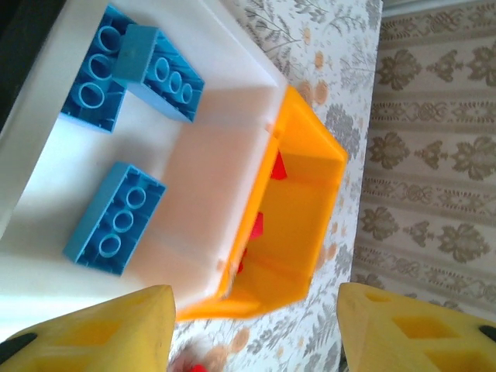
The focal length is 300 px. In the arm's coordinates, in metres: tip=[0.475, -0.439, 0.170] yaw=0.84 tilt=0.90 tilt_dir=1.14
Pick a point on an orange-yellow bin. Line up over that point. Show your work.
Orange-yellow bin: pixel (303, 225)
Spot straight below the gripper: (88, 220)
Offset right in the picture ~ 0.170 m
Offset up in the picture ~ -0.043 m
Picture right, in the arm's axes = (cos(yaw), sin(yaw)) = (cos(0.84), sin(0.84)) = (0.667, 0.745)
Picture up, in the arm's axes = (-sin(yaw), cos(yaw)) = (-0.745, 0.667)
Move = offset right * picture right + offset up * picture up = 0.170 * (0.667, 0.745) + (-0.043) * (-0.745, 0.667) = (0.145, 0.098) m
Target = tip + move = (0.475, -0.439) + (0.145, 0.098) = (0.620, -0.341) m
Length of the move = sqrt(0.145**2 + 0.098**2) = 0.175 m
Lined up before moving (within 0.02 m)? 0.175 >= 0.02, so no
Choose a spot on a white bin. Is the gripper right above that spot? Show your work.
White bin: pixel (208, 131)
Spot straight below the gripper: (88, 220)
Offset right in the picture ~ 0.081 m
Offset up in the picture ~ 0.047 m
Picture right, in the arm's axes = (cos(yaw), sin(yaw)) = (cos(0.84), sin(0.84)) = (0.667, 0.745)
Picture up, in the arm's axes = (-sin(yaw), cos(yaw)) = (-0.745, 0.667)
Move = offset right * picture right + offset up * picture up = 0.081 * (0.667, 0.745) + 0.047 * (-0.745, 0.667) = (0.019, 0.092) m
Target = tip + move = (0.475, -0.439) + (0.019, 0.092) = (0.494, -0.347) m
Length of the move = sqrt(0.019**2 + 0.092**2) = 0.094 m
Lined up (within 0.02 m)? 0.094 >= 0.02, so no
